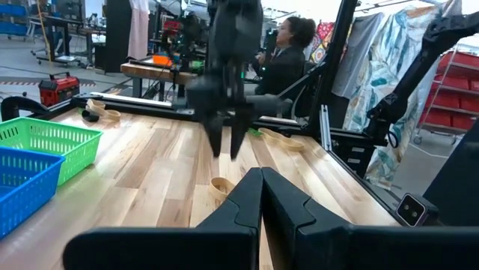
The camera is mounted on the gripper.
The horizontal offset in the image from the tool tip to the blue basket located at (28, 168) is 12 inches left.
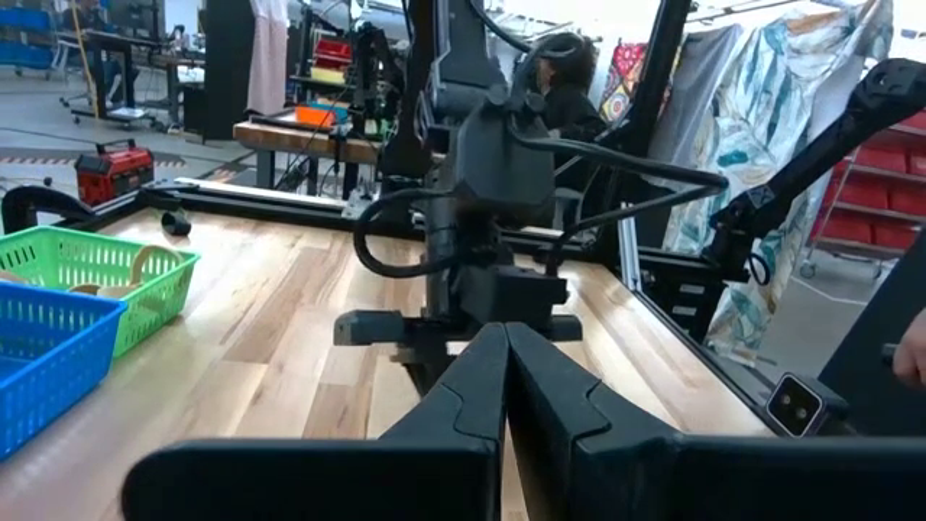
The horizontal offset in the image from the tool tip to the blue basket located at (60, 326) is 12 inches left.
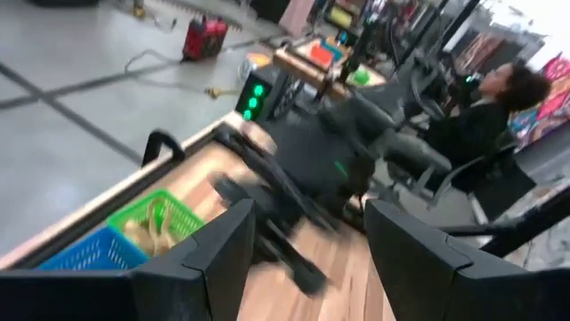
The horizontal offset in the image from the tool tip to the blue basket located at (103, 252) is 11 inches left.
